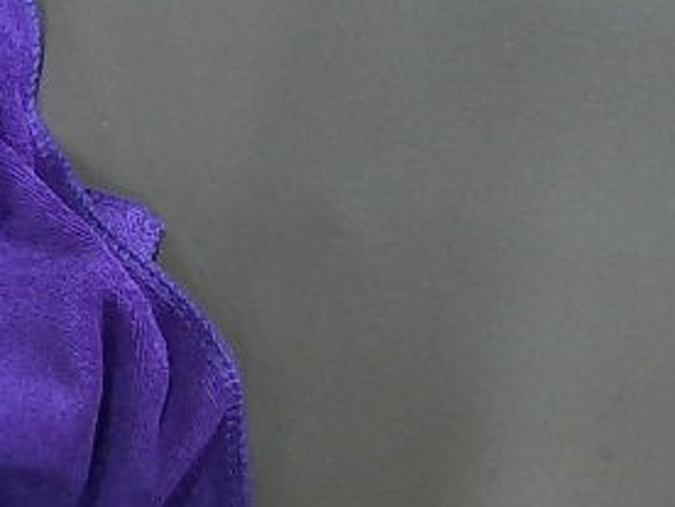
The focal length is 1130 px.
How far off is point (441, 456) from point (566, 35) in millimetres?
125

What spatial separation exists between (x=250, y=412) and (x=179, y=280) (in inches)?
1.78

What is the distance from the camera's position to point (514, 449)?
1.063 feet

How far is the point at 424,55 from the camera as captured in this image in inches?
12.92

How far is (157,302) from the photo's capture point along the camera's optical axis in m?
0.328

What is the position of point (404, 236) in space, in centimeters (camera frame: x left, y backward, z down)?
(-2.0, -32.9, -0.5)

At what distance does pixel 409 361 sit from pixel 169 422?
72mm

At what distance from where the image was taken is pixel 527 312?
0.324 metres

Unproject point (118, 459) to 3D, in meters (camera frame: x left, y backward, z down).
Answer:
(0.063, -0.323, 0.059)

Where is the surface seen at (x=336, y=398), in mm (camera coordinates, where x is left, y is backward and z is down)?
(0, -333, 43)

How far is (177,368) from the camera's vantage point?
1.072ft

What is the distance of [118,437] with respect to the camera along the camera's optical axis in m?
0.322

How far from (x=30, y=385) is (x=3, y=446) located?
0.019 meters

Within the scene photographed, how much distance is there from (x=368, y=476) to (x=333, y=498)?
0.012m

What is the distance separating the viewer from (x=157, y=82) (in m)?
0.341

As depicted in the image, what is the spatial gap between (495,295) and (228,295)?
0.259ft

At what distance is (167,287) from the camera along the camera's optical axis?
329 mm

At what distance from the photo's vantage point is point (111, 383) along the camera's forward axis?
1.050 feet
